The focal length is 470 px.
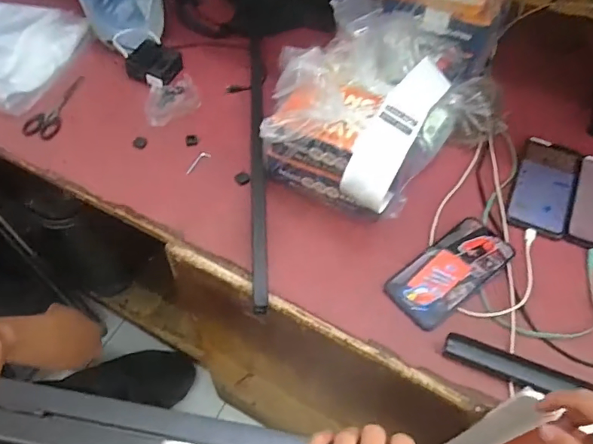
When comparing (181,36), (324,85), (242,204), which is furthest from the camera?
(181,36)

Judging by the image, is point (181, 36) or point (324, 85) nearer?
point (324, 85)

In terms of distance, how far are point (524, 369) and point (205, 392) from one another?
921 mm

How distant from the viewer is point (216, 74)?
2.705ft

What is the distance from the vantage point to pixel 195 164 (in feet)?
2.368

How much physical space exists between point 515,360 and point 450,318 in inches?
3.19

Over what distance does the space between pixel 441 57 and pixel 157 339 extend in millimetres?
963

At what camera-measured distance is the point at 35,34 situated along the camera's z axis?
0.841m

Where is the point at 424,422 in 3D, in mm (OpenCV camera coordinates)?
(167, 264, 631)

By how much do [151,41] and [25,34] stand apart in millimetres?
233

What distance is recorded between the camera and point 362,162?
574mm

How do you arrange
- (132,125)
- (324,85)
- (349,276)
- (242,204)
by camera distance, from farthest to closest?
1. (132,125)
2. (242,204)
3. (349,276)
4. (324,85)

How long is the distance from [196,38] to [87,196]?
0.385m

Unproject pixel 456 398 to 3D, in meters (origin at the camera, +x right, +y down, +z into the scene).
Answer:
(0.179, 0.199, 0.543)

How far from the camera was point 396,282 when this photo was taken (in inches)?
24.09

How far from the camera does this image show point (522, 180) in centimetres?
71.3

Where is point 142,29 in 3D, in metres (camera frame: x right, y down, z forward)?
(-0.288, -0.359, 0.858)

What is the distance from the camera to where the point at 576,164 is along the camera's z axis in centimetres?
73.3

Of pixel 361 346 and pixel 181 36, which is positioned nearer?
pixel 361 346

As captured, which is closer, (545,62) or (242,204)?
(242,204)

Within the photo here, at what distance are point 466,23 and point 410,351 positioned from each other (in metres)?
0.515

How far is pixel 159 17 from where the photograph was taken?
88.0cm

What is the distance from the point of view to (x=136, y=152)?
737mm
